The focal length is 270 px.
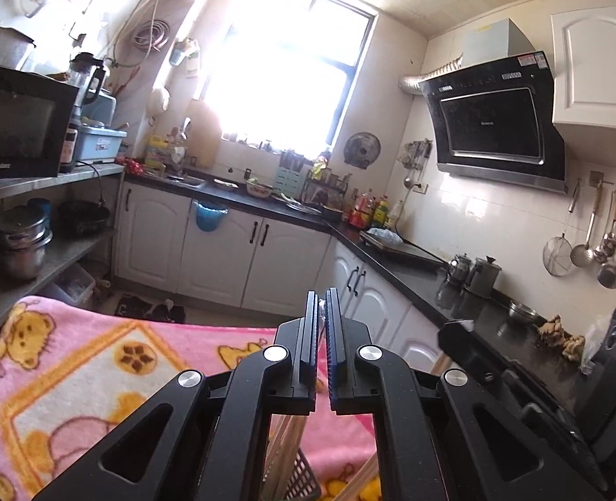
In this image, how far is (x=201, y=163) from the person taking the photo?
177.0 centimetres

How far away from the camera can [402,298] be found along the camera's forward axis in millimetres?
909

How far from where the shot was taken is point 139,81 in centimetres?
122.8

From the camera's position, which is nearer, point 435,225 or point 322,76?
point 435,225

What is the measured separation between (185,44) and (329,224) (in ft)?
5.207

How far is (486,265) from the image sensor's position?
100.7 centimetres

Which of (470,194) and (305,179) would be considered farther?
(305,179)

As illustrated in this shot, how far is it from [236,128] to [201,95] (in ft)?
1.305

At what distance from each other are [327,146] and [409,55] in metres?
1.212

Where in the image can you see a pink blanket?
(96, 366)

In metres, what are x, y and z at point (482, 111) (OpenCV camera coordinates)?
(0.843, -0.665, 1.000)

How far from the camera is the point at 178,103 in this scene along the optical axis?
1.594 metres

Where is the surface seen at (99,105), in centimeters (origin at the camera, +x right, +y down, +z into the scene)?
(-108.4, -72.0, 94.7)

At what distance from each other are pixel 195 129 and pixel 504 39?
1962 millimetres

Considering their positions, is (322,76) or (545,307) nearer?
(545,307)

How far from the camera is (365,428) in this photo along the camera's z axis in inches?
17.49

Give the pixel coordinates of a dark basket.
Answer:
[293,484]

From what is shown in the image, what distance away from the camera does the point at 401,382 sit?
66 millimetres

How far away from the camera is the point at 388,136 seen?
203.9 centimetres
